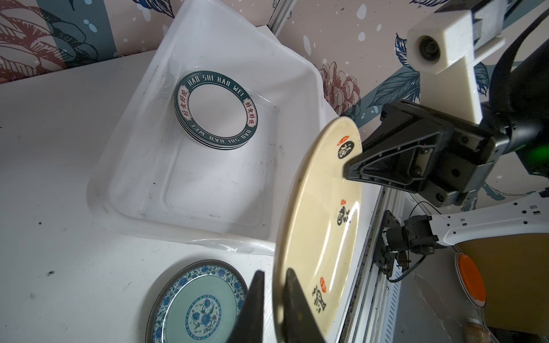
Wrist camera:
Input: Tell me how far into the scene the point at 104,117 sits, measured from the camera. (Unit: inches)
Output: 13.3
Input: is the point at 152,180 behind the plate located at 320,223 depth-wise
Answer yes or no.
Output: Yes.
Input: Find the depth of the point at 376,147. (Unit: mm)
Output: 173
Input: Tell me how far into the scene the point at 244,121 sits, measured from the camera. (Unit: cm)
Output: 45.8
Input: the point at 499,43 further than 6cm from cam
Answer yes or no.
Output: Yes.
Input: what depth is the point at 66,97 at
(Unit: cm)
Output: 32.0
